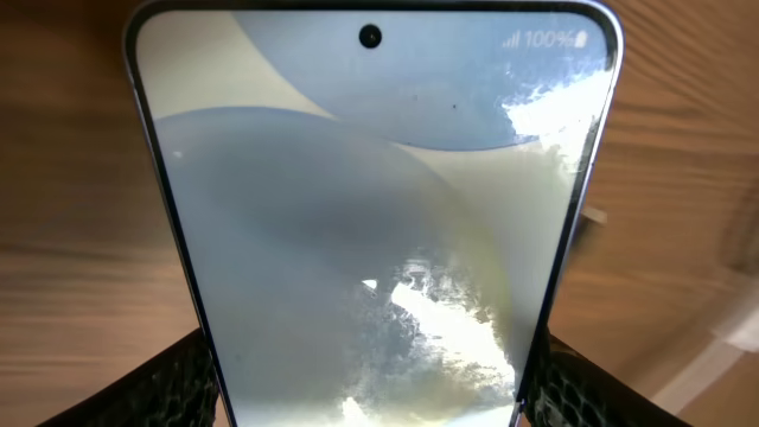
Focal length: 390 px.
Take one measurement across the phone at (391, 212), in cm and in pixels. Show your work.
Physical span ≈ 7.5 cm
Opposite edges: (168, 212), (576, 212)
Span in pixels = 576 - 168 = 408 px
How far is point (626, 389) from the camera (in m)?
0.07
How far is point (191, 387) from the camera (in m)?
0.08
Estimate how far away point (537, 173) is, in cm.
6.7
